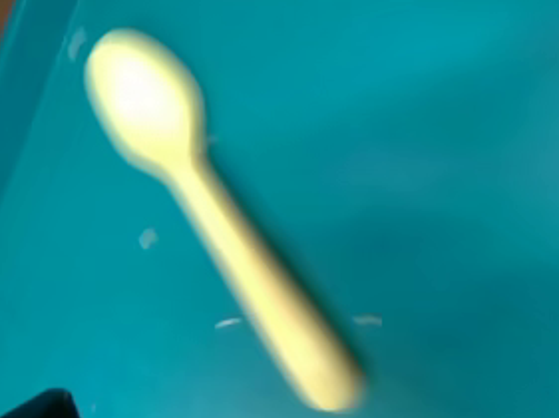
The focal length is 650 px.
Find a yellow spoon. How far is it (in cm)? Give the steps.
Position in the image: (144, 92)
Edge pixels: (109, 35), (322, 408)
Size in the image = sqrt((322 - 109)^2 + (408 - 35)^2) = 430 px
Real size ≈ 15.9 cm
Distance from the camera = focal length * real size / size in the image = 650 * 15.9 / 430 = 24.0 cm
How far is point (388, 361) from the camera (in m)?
0.236
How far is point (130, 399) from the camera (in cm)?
25.8
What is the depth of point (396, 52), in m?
0.231
